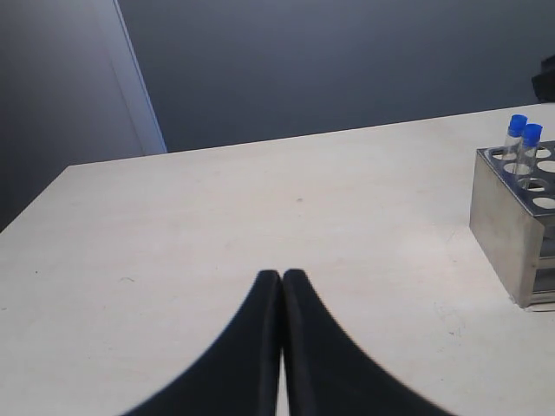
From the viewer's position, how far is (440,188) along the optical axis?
523 millimetres

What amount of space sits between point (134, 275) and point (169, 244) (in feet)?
0.183

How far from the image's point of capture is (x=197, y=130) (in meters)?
1.070

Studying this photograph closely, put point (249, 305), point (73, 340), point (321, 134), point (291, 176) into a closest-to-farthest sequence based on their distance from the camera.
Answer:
1. point (249, 305)
2. point (73, 340)
3. point (291, 176)
4. point (321, 134)

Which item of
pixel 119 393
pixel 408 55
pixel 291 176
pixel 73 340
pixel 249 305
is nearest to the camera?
pixel 249 305

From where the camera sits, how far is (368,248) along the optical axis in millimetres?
440

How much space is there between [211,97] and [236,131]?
104 millimetres

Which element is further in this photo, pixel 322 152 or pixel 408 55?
pixel 408 55

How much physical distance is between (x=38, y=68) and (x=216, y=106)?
0.405 meters

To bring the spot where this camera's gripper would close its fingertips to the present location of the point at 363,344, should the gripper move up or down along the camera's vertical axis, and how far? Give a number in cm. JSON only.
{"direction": "down", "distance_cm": 9.0}

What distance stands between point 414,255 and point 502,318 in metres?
0.098

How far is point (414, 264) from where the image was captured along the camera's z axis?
0.410 meters

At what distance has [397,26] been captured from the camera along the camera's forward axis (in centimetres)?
93.7

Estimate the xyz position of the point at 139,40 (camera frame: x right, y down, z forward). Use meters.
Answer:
(-0.303, -0.329, 0.953)

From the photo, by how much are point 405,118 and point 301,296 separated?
1032mm

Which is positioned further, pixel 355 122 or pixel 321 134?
pixel 355 122

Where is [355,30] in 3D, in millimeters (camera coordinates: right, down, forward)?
(174, -347, 941)

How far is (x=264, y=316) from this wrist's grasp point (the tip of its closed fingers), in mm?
31

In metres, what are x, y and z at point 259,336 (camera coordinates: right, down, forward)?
(-0.003, 0.028, 0.082)

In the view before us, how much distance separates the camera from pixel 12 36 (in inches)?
37.34

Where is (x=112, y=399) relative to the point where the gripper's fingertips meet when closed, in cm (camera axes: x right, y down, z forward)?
(-12.7, 13.1, 21.2)

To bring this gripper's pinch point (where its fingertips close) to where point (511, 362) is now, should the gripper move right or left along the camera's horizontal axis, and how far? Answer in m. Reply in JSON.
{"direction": "right", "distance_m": 0.166}

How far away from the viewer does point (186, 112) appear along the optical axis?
3.436 feet

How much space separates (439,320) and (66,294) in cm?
36.8

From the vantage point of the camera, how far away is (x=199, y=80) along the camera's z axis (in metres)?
1.003

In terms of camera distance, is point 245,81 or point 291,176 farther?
point 245,81

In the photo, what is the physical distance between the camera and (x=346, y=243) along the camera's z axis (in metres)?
0.453
